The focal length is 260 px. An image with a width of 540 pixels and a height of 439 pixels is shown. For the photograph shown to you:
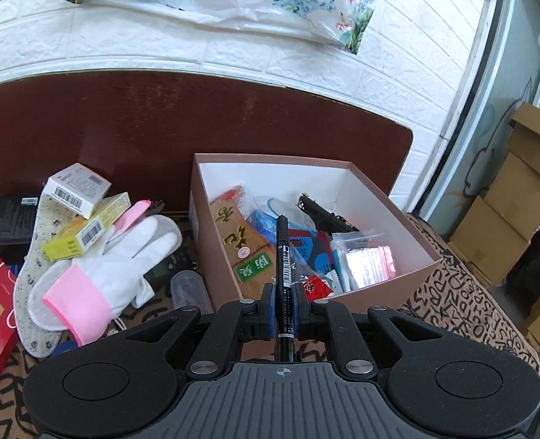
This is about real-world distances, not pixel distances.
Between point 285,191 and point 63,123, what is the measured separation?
385mm

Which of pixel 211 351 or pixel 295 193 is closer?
pixel 211 351

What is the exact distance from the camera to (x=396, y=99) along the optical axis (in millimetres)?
507

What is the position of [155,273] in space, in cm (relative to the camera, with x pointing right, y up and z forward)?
(-13.8, -6.4, 29.3)

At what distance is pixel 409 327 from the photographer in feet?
0.25

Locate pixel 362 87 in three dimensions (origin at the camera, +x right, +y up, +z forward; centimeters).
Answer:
(18.2, 26.5, 45.7)

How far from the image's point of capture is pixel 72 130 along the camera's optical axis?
0.27 metres

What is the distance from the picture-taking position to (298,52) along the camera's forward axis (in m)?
0.37

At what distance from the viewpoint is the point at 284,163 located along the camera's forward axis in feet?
1.44

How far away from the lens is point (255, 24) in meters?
0.30

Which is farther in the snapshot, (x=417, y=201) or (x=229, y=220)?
(x=417, y=201)

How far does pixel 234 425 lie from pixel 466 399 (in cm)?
5.2

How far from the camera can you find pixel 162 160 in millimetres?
364

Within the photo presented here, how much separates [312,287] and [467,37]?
80.6 centimetres

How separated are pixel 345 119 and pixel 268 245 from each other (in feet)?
0.93

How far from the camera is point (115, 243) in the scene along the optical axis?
267 mm

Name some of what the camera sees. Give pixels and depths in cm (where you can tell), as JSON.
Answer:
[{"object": "pink cardboard box", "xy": [214, 234], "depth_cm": 26.6}, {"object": "black marker pen", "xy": [282, 265], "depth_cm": 15.0}, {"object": "insole", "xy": [36, 234]}]

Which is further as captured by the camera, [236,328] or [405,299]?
[405,299]
